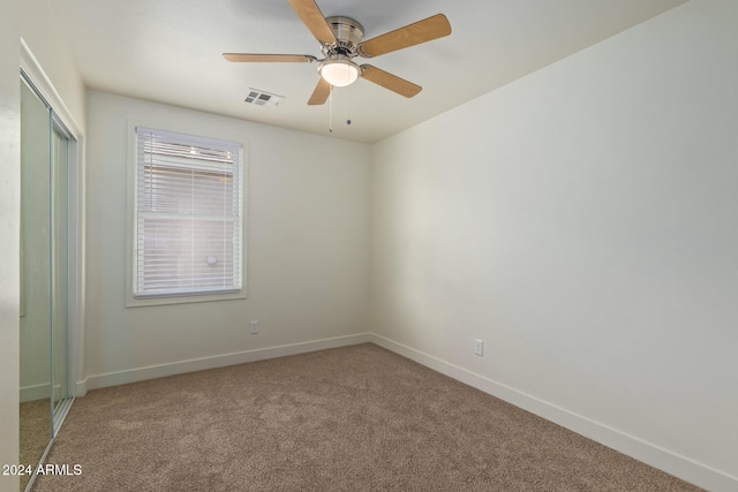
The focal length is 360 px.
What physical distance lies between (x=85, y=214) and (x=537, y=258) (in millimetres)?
3699

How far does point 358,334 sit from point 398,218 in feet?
5.15

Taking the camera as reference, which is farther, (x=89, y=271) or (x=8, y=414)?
(x=89, y=271)

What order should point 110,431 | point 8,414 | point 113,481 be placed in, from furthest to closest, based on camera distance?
point 110,431 → point 113,481 → point 8,414

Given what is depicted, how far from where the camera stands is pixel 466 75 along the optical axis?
9.06ft

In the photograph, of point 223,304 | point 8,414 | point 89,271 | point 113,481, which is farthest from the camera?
point 223,304

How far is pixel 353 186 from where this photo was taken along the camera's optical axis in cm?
454

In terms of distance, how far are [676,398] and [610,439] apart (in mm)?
494

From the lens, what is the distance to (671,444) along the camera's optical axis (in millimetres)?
2035

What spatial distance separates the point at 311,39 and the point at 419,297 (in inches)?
103

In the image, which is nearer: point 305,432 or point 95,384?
point 305,432

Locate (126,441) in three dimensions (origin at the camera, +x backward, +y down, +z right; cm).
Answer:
(-230, 124, -154)

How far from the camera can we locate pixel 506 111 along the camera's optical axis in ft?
9.64

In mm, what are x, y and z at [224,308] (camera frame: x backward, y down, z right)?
(-3738, 642, -1492)

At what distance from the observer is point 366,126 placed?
12.9ft

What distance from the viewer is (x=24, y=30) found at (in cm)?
158

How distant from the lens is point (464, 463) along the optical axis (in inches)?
82.9

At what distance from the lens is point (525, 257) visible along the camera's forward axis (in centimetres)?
282

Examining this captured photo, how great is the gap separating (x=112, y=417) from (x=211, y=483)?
1.23 m

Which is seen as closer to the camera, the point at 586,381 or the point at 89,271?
the point at 586,381

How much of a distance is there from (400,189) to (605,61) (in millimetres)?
2238

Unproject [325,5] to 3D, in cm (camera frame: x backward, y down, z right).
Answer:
(-197, -131, -23)

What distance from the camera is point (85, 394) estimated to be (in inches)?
118
